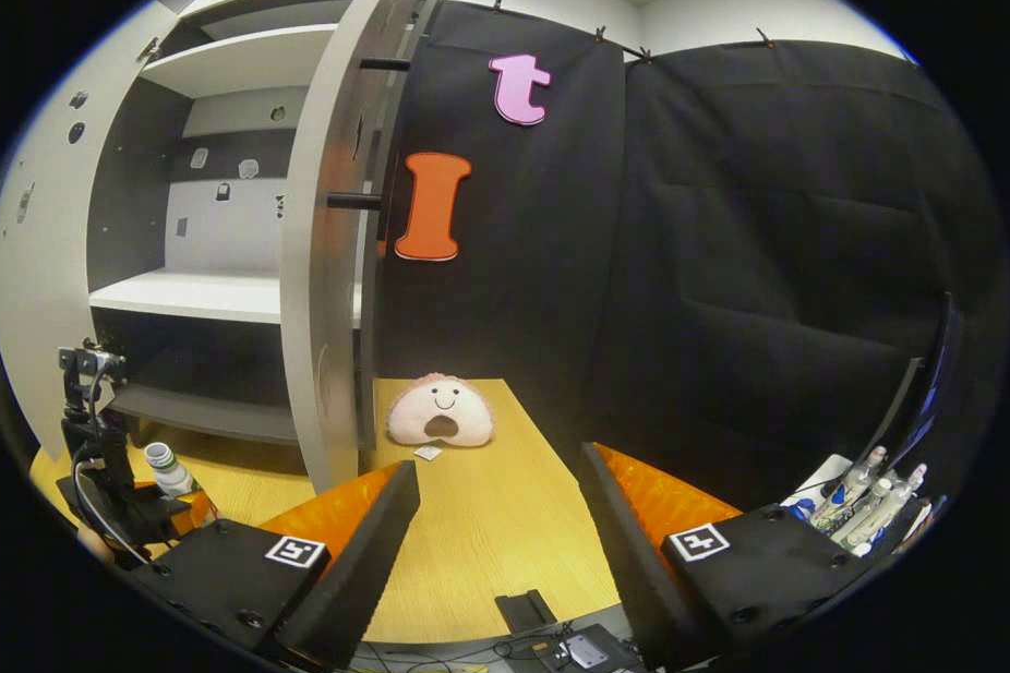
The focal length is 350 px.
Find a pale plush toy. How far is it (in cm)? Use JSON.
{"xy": [442, 415], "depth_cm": 64.9}
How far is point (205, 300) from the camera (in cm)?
37.4
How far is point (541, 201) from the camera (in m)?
0.949
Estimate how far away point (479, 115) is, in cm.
82.4
